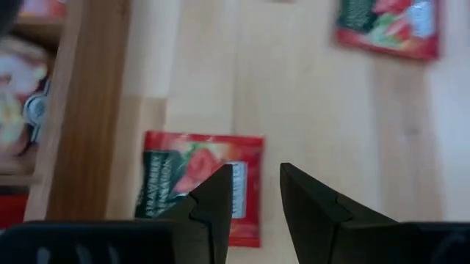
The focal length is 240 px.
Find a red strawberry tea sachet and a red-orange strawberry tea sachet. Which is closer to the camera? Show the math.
Red strawberry tea sachet: at (391, 26), depth: about 16.2 cm
Red-orange strawberry tea sachet: at (183, 156), depth: about 14.2 cm
Depths: 14.2 < 16.2
Answer: red-orange strawberry tea sachet
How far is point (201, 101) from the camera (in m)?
0.153
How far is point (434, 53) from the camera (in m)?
0.158
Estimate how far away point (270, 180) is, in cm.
14.2
